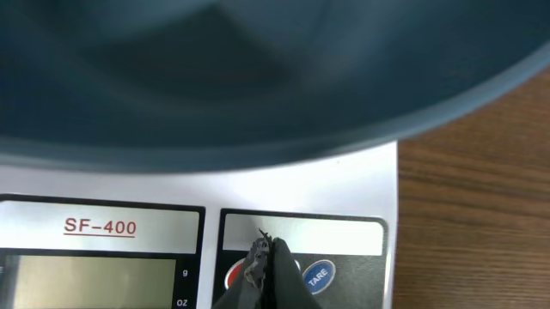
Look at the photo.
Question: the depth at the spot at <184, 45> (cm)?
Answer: 11.0 cm.

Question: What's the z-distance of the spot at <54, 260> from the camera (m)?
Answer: 0.094 m.

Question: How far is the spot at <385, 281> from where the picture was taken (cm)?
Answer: 11.7 cm.

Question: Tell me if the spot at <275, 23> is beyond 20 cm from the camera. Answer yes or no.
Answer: No.

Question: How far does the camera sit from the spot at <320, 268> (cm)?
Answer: 11.2 cm.

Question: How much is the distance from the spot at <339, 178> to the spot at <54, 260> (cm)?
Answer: 10.7 cm.

